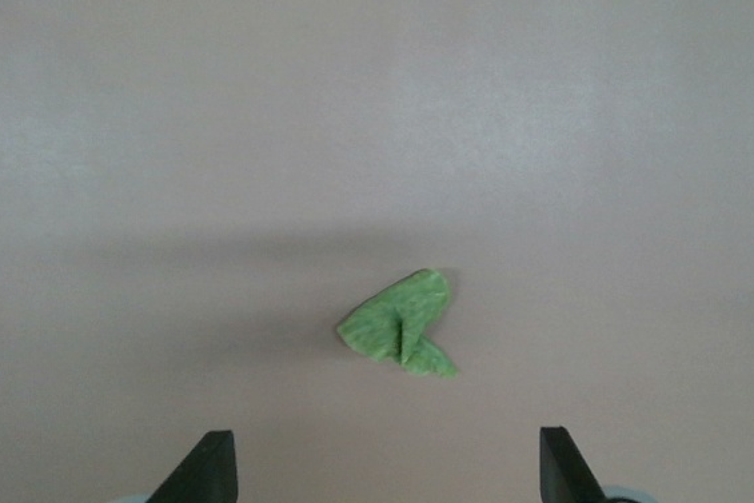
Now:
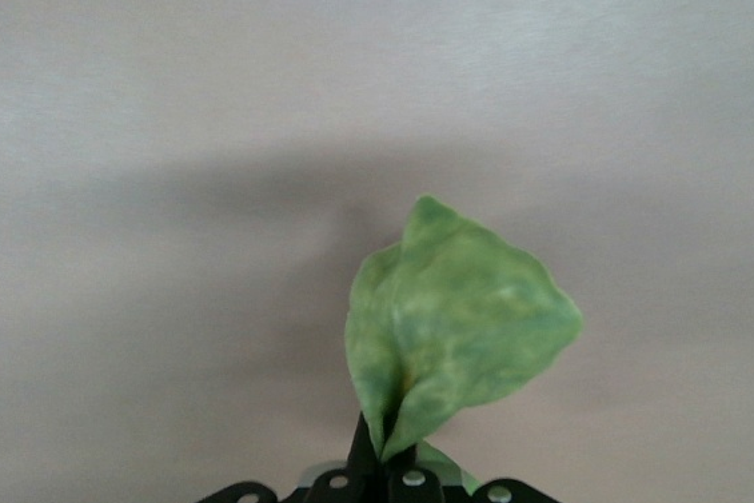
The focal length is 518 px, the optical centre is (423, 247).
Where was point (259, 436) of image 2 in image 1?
[270, 371]
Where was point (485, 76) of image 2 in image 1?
[397, 213]
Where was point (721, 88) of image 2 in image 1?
[498, 230]
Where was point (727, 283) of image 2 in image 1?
[501, 317]
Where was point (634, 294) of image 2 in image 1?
[458, 317]
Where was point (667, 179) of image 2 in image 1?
[474, 266]
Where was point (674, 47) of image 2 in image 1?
[478, 210]
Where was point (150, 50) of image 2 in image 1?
[254, 183]
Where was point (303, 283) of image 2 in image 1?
[305, 294]
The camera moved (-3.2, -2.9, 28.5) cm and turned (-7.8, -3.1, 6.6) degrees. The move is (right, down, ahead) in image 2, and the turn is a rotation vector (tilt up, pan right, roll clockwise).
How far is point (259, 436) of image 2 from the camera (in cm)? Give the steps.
Same point in image 1: (270, 371)
Lens distortion: small
Without the rotation = (270, 371) rotated by (7.8, 3.1, -6.6) degrees = (314, 312)
Disparity in y = 312 - 436 = -124 px
Pixels from centre = 312 - 247 = 65 px
Depth = (focal length * move down - pixels from centre * move ahead) / disparity = (518 * (-2.9) - 65 * 28.5) / (-124) = (-1502.2 - 1852.5) / (-124) = -3354.7 / (-124) = 27.1 cm
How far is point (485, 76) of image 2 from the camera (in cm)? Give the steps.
Same point in image 1: (397, 213)
Lens distortion: small
Without the rotation = (397, 213) rotated by (7.8, 3.1, -6.6) degrees = (417, 143)
Disparity in x = 417 - 485 = -68 px
Pixels from centre = 417 - 423 = -6 px
Depth = (focal length * move right - pixels from centre * move ahead) / disparity = (518 * (-3.2) - (-6) * 28.5) / (-68) = (-1657.6 - (-171)) / (-68) = -1486.6 / (-68) = 21.9 cm
